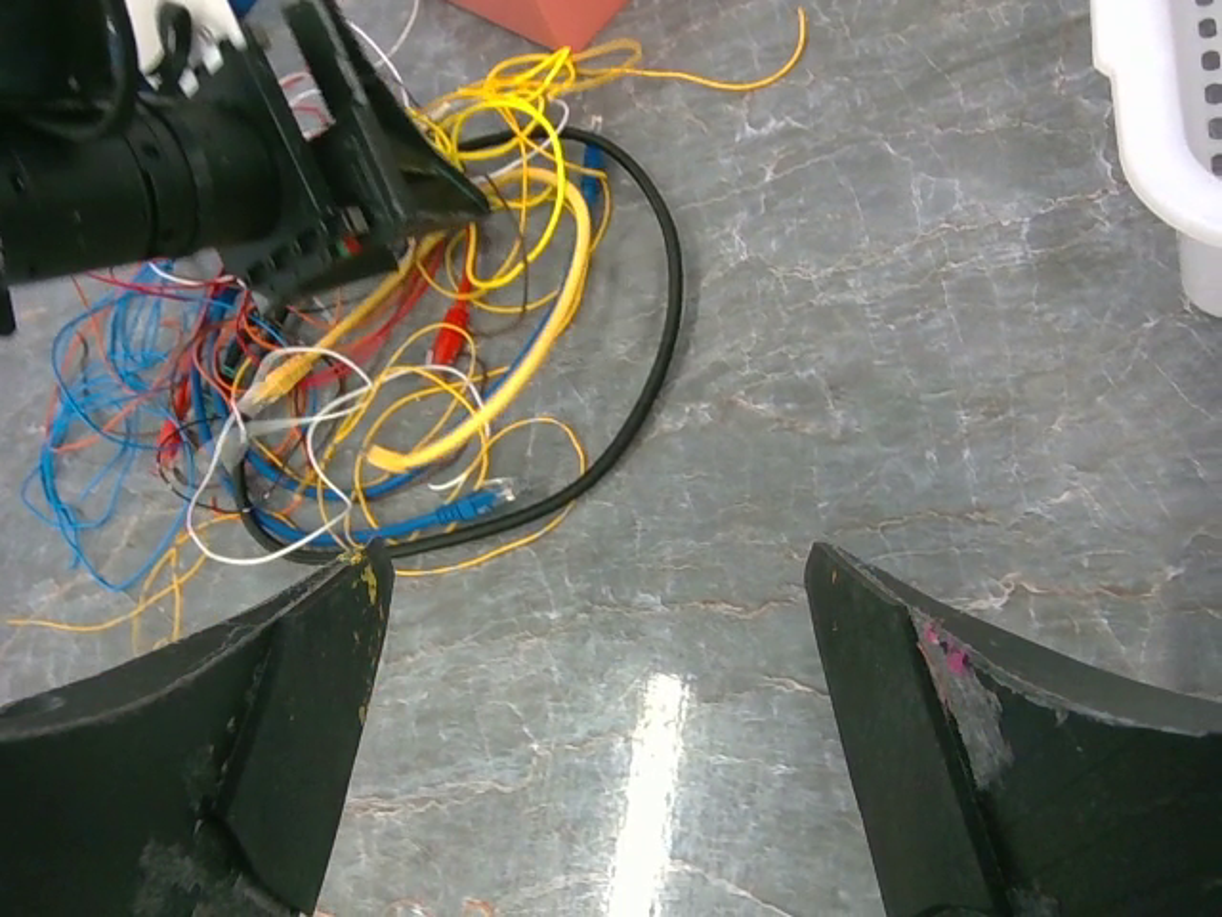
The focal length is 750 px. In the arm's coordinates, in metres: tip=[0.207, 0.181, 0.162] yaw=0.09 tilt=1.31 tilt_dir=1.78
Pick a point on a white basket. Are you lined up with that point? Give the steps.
White basket: at (1156, 46)
Where the gripper would land if it went straight down: (766, 668)
Error right in the picture ≈ 0.137 m
Error up in the picture ≈ 0.132 m
Picture right, in the arm's axes = (cos(yaw), sin(yaw)) = (cos(0.09), sin(0.09)) = (0.996, 0.090)
Picture up, in the arm's axes = (-sin(yaw), cos(yaw)) = (-0.090, 0.996)
Move = error right × picture right + error up × picture up = 0.137 × (0.996, 0.090) + 0.132 × (-0.090, 0.996) = (0.125, 0.144) m
Goal = tip + move = (0.207, 0.181) + (0.125, 0.144) = (0.332, 0.325) m
Distance to move = √(0.125² + 0.144²) = 0.191 m
Lined up (within 0.02 m)? 0.191 ≥ 0.02, so no
